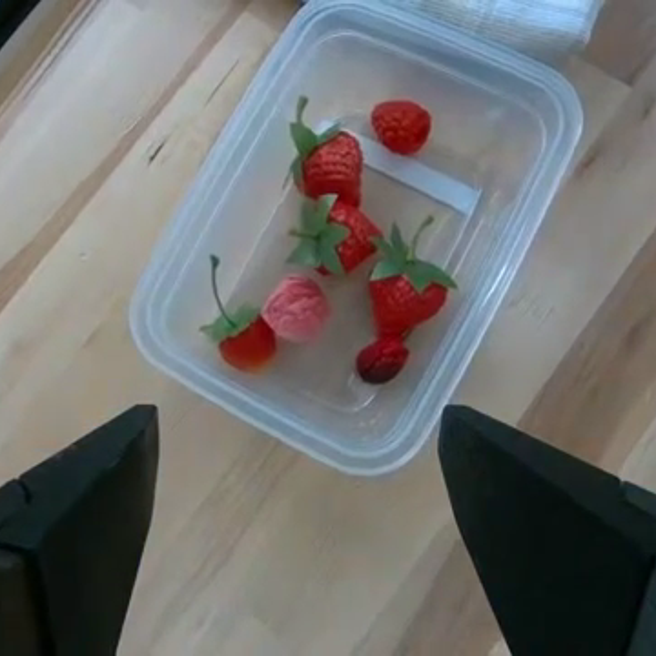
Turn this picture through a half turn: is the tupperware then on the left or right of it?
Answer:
left
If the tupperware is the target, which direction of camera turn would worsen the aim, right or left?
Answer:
left
